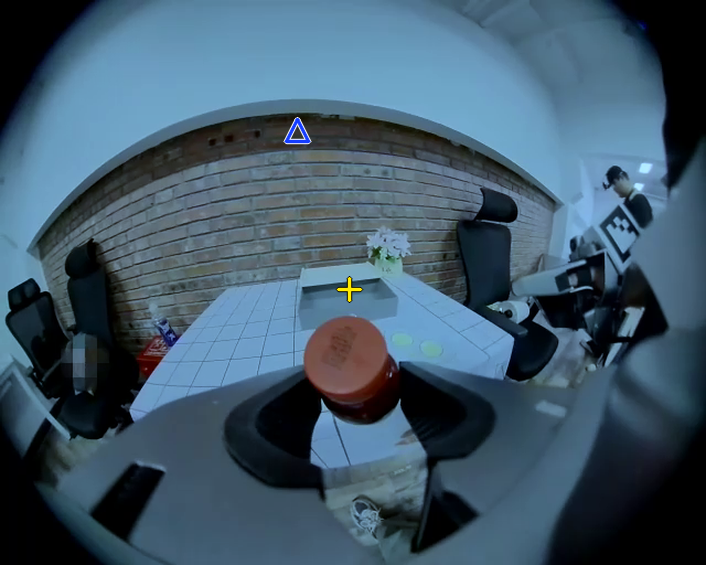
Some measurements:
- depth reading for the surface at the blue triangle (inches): 20
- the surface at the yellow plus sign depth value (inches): 20
